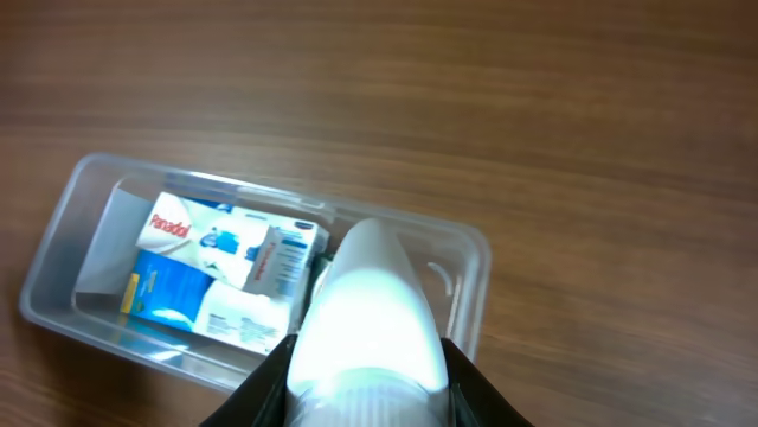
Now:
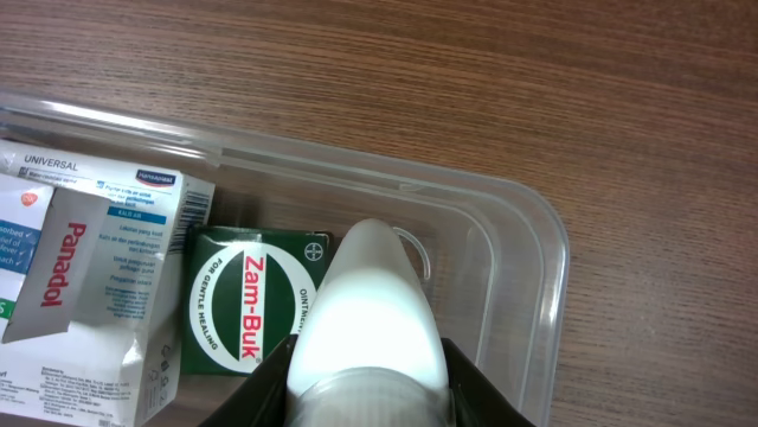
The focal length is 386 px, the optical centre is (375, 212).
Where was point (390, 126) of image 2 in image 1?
[429, 203]
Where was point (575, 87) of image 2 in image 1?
[545, 181]
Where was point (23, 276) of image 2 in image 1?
[252, 263]
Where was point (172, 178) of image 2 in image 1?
[311, 226]
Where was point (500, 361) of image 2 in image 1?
[495, 352]
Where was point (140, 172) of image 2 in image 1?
[296, 222]
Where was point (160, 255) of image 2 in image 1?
[302, 264]
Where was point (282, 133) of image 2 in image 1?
[367, 206]
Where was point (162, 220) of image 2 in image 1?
[305, 246]
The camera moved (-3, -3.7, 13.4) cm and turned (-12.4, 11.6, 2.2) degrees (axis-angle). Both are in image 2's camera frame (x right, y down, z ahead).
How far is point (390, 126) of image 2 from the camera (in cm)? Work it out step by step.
Match in image 1: (429, 203)
Lens distortion: small
Corrected for the turn = (429, 203) rotated by (12.4, -11.6, -2.2) degrees = (349, 117)
Shift in x = 349 − 390 = -41 px
Pixels from centre = 349 − 375 = -26 px
Depth = (focal length × move right − pixels from centre × move ahead) / shift = (386 × (-3) − (-26) × 13.4) / (-41) = (-1158 − (-348.4)) / (-41) = -809.6 / (-41) = 19.7 cm
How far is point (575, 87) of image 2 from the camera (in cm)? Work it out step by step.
Match in image 1: (545, 181)
Lens distortion: small
Corrected for the turn = (545, 181) rotated by (12.4, -11.6, -2.2) degrees = (460, 94)
Shift in x = 460 − 575 = -115 px
Pixels from centre = 460 − 375 = 85 px
Depth = (focal length × move right − pixels from centre × move ahead) / shift = (386 × (-3) − 85 × 13.4) / (-115) = (-1158 − 1139) / (-115) = -2297 / (-115) = 20.0 cm
